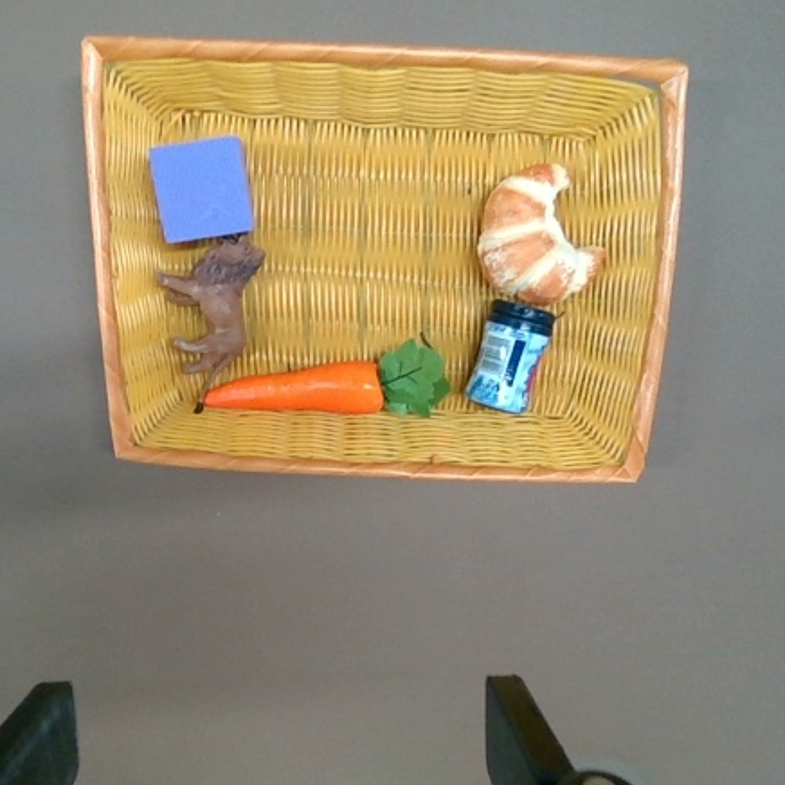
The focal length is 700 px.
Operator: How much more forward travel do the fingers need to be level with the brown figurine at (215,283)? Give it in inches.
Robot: Around 14.3in to go.
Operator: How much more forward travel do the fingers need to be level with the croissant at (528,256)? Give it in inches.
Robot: Around 13.4in to go.
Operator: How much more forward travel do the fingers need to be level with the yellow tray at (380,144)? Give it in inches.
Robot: Around 14.8in to go.
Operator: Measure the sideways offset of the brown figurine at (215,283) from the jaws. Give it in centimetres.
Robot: It's 7.0cm to the left.
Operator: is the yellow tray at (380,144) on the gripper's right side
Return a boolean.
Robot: True
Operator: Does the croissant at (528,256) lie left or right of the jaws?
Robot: It's right for the croissant at (528,256).
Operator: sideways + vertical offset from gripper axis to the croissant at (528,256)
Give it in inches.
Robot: You'd move 6.0in to the right and 5.8in up.
